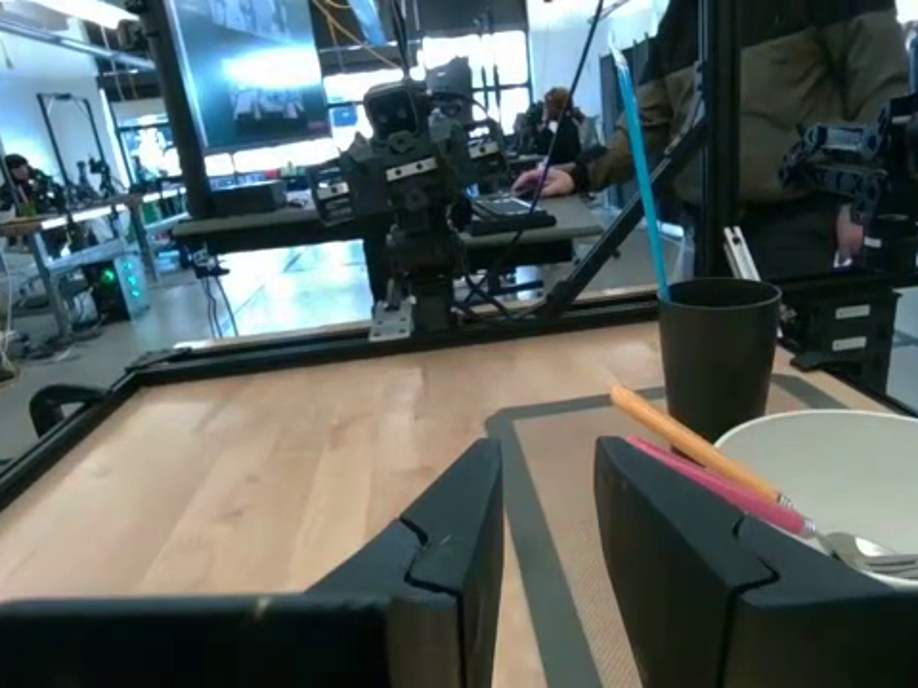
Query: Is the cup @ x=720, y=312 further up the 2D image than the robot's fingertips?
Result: Yes.
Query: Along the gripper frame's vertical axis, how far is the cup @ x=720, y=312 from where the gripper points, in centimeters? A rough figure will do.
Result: Down: 5 cm.
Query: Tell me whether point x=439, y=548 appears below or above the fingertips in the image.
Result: Below.
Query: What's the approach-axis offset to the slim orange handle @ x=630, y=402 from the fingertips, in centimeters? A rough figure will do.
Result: Roughly 18 cm.
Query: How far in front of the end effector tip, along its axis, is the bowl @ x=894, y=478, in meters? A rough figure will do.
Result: Roughly 0.20 m.
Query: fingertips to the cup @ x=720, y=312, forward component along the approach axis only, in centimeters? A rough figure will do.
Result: Roughly 26 cm.
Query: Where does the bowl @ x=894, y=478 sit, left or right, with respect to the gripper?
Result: Right.
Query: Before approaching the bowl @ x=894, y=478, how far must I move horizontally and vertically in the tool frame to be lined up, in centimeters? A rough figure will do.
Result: Right: 22 cm, down: 13 cm.
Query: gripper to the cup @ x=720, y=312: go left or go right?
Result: Right.
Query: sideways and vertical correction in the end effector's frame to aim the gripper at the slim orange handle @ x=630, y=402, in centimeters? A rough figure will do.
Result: Right: 6 cm, down: 7 cm.
